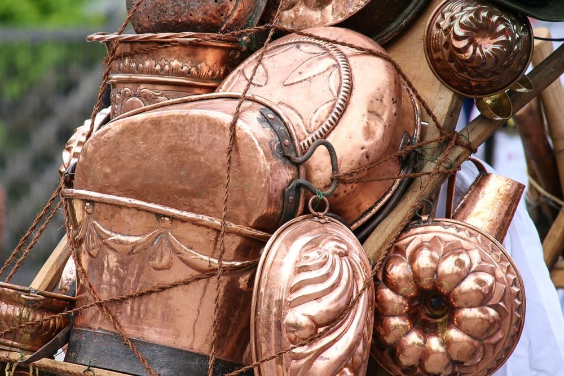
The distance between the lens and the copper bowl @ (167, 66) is 161 cm.
